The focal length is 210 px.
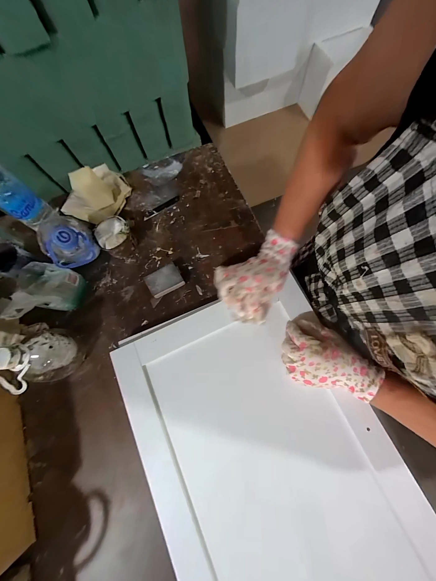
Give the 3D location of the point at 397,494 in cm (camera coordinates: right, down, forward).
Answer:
(26.0, 29.6, 29.9)

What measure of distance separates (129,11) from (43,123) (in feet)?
1.603

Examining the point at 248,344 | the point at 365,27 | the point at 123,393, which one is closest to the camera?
the point at 123,393

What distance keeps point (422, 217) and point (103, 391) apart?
1.623 feet

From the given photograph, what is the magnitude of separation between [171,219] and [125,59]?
68.3 centimetres

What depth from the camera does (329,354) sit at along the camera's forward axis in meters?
0.288

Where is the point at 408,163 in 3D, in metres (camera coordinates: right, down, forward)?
(0.143, -0.095, 0.155)

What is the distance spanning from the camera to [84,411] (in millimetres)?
369

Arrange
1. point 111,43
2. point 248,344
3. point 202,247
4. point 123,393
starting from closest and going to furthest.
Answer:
point 123,393 → point 248,344 → point 202,247 → point 111,43

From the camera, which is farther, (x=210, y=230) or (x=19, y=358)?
(x=210, y=230)

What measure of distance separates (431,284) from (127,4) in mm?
998

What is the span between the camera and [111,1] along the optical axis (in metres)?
0.570

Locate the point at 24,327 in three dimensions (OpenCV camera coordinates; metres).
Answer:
(-0.345, 0.066, 0.368)

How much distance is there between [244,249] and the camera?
447 mm

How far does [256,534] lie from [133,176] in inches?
28.57

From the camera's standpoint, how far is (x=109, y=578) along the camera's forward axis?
1.012ft

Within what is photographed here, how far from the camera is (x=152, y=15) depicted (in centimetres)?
62.9

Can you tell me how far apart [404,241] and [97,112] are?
42.30 inches

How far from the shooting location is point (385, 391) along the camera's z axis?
27.4 cm

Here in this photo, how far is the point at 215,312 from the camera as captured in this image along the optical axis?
370 millimetres

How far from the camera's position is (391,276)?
18.0 cm

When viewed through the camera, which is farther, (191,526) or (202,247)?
(202,247)
